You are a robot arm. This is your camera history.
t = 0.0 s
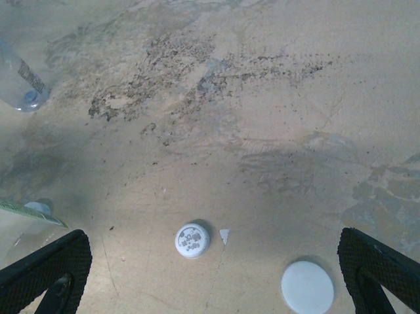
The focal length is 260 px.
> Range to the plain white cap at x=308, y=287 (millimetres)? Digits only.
205
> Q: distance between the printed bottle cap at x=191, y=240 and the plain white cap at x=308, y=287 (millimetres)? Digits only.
102
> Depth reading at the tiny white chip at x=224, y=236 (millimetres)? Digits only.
236
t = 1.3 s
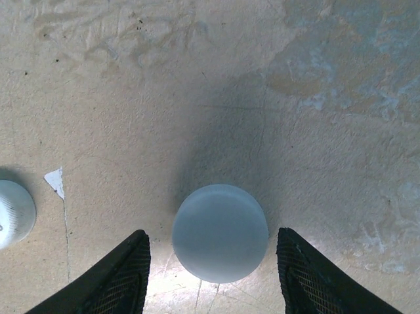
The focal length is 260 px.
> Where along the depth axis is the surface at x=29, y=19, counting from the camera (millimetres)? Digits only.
112
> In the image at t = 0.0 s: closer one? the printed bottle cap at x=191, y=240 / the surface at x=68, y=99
printed bottle cap at x=191, y=240
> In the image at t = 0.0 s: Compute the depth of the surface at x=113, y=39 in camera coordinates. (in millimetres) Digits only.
390
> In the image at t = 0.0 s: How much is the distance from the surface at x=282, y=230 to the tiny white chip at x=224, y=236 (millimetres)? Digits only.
53
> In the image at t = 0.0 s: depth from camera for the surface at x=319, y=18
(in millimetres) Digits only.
339
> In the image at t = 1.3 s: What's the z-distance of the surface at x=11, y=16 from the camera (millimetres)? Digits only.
112
